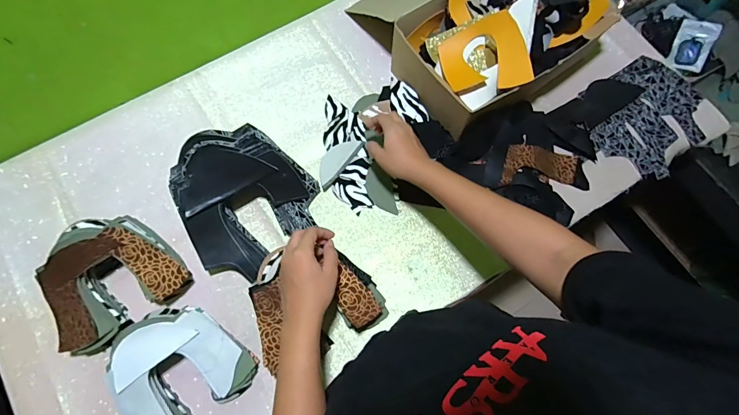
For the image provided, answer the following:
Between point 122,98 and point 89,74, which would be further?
point 122,98

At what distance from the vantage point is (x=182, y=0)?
563mm

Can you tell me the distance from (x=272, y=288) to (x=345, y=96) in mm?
360

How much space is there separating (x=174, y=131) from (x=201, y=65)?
133mm

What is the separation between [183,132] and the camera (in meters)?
0.65

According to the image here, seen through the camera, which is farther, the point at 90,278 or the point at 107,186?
the point at 107,186

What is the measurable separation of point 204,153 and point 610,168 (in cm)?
65.7

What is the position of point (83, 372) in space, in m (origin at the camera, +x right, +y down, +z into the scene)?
(-0.408, 0.236, 0.529)

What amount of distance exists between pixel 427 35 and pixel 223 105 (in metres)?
0.38

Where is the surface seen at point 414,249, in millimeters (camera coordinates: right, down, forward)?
(73, 68, 581)

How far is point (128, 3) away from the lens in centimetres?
53.1

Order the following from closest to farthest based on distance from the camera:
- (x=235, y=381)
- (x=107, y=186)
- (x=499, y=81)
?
(x=235, y=381)
(x=499, y=81)
(x=107, y=186)

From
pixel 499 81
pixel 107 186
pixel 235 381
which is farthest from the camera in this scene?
pixel 107 186

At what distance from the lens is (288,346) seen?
1.268 ft

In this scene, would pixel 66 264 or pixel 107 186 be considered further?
pixel 107 186

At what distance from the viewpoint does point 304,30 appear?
0.70m

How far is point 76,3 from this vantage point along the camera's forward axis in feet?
1.62

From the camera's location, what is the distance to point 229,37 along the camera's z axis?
0.66 metres

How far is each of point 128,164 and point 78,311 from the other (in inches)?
9.63

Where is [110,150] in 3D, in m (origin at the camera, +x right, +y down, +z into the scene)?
(-0.437, -0.095, 0.631)

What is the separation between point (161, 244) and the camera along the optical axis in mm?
564

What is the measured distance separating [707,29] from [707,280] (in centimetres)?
72.2

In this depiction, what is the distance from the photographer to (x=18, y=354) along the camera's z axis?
0.53 meters
